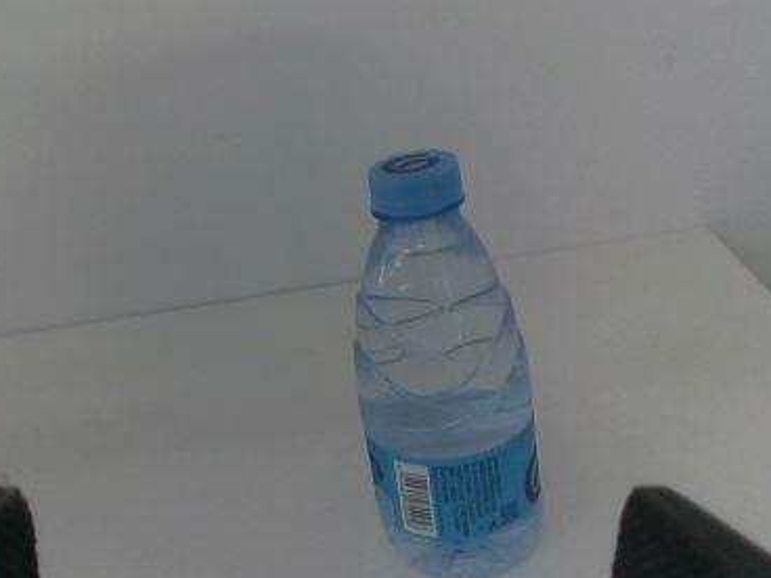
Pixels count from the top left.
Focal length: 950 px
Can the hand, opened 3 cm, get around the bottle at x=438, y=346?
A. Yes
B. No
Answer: B.
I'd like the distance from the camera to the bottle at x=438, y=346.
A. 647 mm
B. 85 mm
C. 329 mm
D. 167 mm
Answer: C.
